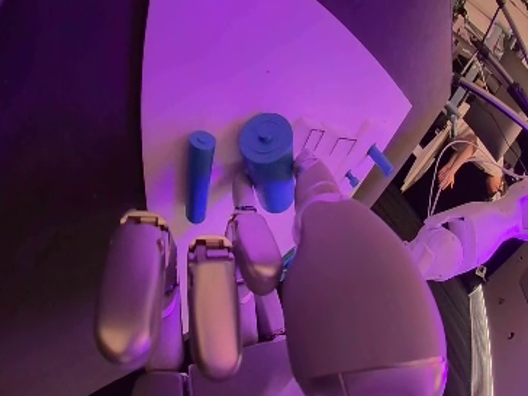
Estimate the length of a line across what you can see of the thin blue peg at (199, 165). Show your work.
Real size ≈ 4.7 cm
Opposite edges: (193, 222), (203, 131)
Apparent size = √((203 − 193)² + (222 − 131)²) = 92 px
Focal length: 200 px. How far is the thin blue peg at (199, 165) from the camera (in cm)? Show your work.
Depth = focal length × real size / apparent size = 200 × 4.7 / 92 = 10.2 cm
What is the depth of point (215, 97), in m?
0.089
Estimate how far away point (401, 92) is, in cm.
22.3
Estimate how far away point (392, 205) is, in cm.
228.7
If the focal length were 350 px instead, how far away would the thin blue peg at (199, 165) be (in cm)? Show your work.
Depth = focal length × real size / apparent size = 350 × 4.7 / 92 = 17.9 cm
